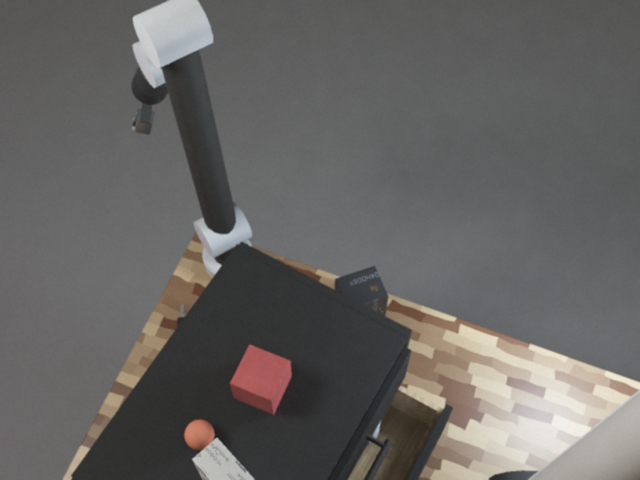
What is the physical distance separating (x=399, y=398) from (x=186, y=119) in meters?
0.56

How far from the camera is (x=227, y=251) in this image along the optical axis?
59.12 inches

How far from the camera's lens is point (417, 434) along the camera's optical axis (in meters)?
1.42

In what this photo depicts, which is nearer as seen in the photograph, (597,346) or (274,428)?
(274,428)

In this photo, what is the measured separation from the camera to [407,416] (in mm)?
1430

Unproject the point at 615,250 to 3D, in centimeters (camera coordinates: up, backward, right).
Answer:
(-3.0, -247.1, 85.1)

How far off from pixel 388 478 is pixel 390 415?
0.342ft

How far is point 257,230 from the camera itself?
2507 millimetres

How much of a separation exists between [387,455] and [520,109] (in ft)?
5.29

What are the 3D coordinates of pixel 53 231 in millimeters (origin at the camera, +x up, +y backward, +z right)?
(25, -2508, -779)

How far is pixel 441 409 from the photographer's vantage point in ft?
4.40

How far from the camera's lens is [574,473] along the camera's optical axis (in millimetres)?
963

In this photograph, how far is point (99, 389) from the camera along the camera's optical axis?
2.27 metres

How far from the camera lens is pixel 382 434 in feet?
4.64

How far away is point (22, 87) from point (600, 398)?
2087 millimetres

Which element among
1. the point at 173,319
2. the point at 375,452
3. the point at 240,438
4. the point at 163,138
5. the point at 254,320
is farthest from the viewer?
the point at 163,138

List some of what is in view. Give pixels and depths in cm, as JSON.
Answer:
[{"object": "ball", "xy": [199, 434], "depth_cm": 111.6}]

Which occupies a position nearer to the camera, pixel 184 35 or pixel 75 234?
pixel 184 35
